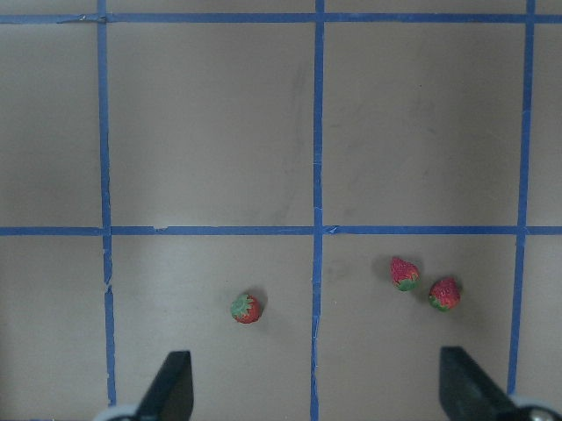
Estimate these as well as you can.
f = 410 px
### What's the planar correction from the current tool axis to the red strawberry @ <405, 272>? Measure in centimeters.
Right: 11.9cm, then down: 3.8cm.

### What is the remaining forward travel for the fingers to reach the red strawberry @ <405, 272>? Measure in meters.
0.283m.

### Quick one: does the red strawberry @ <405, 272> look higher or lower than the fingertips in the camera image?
Higher.

